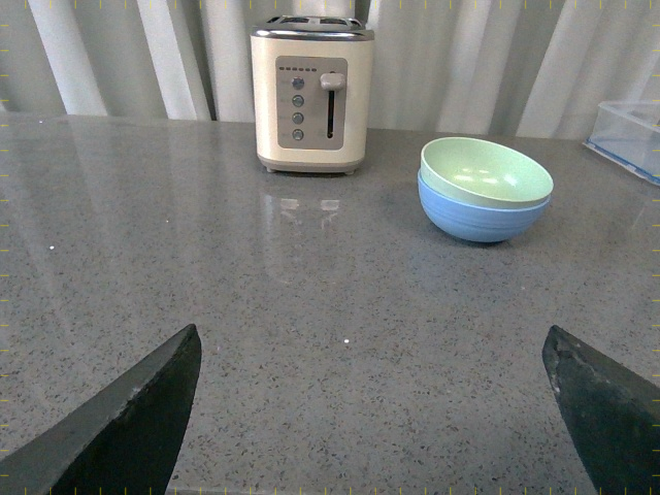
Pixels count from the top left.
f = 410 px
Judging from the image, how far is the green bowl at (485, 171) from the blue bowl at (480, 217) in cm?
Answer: 12.2 cm
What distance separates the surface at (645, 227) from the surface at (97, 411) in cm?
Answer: 59.4 cm
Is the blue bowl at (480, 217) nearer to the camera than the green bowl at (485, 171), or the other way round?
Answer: the blue bowl
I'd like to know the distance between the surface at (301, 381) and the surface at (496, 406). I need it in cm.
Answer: 12.8 cm
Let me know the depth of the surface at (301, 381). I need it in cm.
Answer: 27.6 cm
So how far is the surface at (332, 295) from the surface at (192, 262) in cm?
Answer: 13.9 cm
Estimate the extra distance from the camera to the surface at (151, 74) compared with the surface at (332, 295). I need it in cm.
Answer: 40.2 cm
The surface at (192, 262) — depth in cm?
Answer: 38.8 cm
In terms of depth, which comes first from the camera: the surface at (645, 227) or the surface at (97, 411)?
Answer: the surface at (97, 411)
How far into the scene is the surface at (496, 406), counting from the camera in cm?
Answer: 26.4 cm
